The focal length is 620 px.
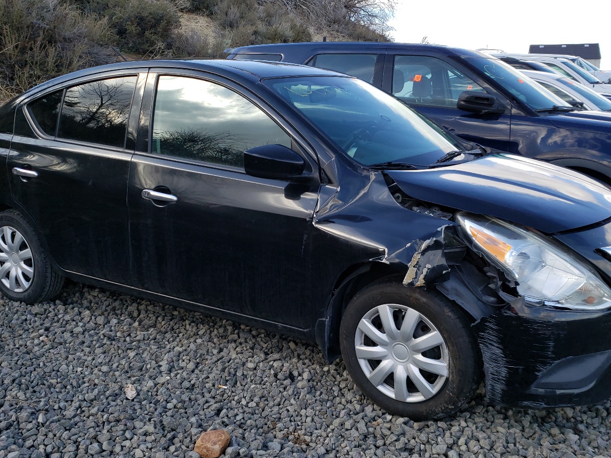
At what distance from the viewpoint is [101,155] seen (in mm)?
4008

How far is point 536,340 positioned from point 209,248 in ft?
6.02

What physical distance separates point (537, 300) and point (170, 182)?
84.5 inches

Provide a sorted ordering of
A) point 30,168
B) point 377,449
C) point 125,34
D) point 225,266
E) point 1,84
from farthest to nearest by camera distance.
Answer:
point 125,34
point 1,84
point 30,168
point 225,266
point 377,449

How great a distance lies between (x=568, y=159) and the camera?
562cm

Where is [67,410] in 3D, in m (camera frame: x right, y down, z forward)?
(-1.27, 0.97, 3.29)

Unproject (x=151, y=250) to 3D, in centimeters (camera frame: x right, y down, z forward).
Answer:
(-95, 13, 384)

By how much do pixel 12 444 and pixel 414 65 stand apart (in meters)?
5.14

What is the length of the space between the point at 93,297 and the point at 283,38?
16426 millimetres

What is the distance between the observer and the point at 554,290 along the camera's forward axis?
2.88 m

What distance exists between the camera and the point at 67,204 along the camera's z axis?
4152 mm

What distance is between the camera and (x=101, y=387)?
353cm

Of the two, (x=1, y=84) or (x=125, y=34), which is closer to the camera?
(x=1, y=84)

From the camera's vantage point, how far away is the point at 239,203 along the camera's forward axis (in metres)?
3.48

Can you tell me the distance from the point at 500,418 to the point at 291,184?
1.64 m

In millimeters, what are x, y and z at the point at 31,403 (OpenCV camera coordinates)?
(-1490, 948, 3352)

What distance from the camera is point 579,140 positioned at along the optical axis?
5.61m

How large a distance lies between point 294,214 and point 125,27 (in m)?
11.7

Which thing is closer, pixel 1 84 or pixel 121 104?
pixel 121 104

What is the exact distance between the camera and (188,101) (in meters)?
3.80

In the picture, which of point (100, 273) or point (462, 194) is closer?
point (462, 194)

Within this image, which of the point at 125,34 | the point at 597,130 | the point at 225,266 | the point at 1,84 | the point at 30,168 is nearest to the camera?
the point at 225,266

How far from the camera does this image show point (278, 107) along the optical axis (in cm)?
352
